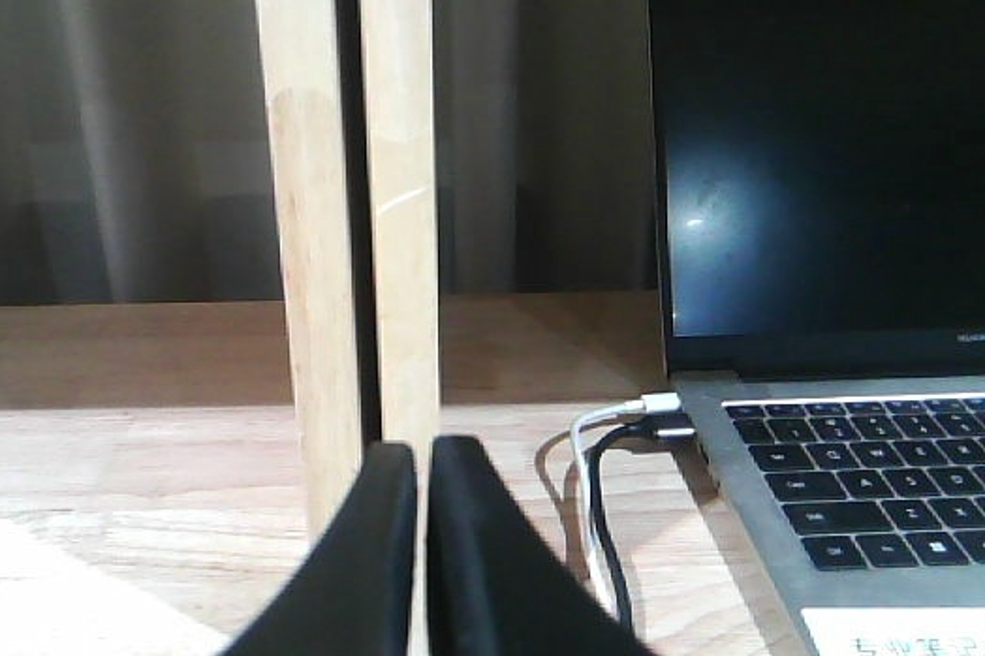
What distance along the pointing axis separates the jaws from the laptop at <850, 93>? 37 centimeters more.
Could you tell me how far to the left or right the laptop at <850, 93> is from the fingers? 22 centimeters to the right, more or less.
